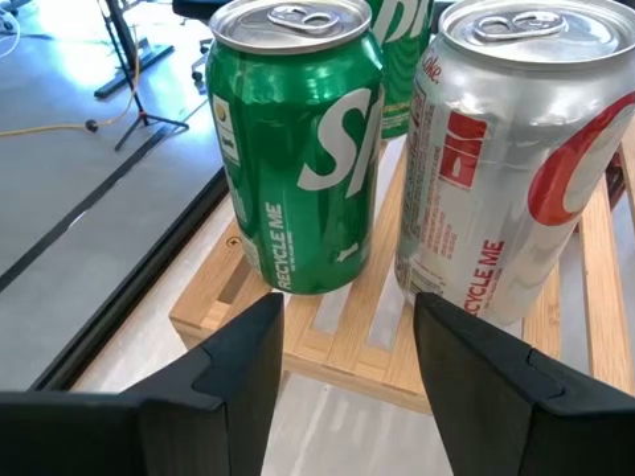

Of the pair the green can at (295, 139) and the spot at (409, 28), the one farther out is the spot at (409, 28).
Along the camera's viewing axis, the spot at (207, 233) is 48.9 centimeters out.
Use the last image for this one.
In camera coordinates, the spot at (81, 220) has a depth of 183.2 centimeters.
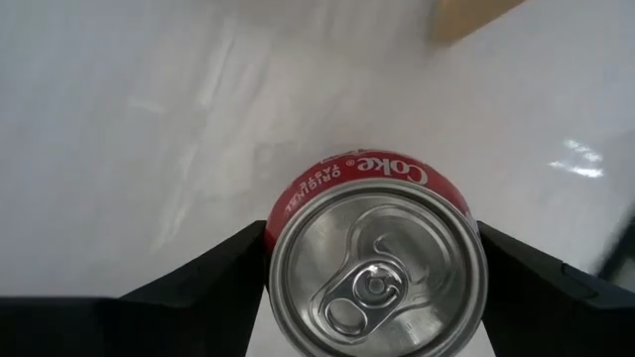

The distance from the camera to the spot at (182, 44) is 20.5 centimeters.
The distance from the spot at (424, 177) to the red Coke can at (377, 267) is 2.8 centimeters.
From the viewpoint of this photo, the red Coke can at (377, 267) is 8.5 centimeters away.
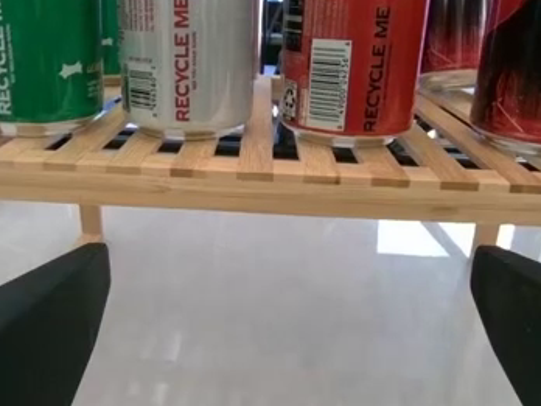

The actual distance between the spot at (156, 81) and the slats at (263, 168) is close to 6.4 centimeters.
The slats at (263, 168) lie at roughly 20.9 centimeters from the camera.
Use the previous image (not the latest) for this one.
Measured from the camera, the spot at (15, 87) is 20.3 centimeters away.
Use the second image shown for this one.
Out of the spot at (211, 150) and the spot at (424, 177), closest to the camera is the spot at (424, 177).
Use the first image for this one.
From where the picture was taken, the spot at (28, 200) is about 195.9 centimeters away.
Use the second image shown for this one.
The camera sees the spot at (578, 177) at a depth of 22.7 centimeters.
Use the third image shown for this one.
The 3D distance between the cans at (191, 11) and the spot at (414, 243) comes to 41.0 centimeters.
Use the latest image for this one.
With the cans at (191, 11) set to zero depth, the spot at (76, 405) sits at 10.2 centimeters.
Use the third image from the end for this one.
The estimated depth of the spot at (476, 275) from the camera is 16.2 centimeters.
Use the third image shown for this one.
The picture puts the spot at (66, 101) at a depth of 22.8 centimeters.
